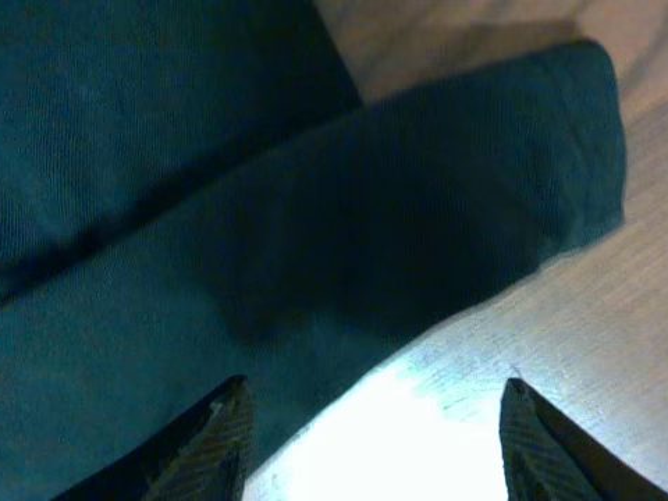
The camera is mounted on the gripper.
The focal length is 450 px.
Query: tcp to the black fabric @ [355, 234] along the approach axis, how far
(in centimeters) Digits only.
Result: 5.3
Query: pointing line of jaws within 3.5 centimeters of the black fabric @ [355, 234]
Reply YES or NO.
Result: YES
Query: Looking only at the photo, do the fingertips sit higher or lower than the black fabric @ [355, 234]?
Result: lower
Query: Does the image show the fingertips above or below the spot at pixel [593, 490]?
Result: above
